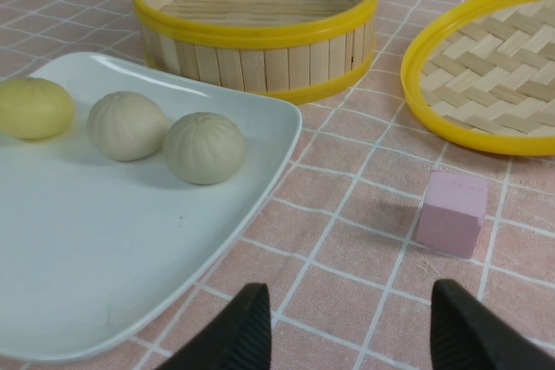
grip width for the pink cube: 34 millimeters
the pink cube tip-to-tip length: 48 millimeters
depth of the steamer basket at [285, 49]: 370 millimeters
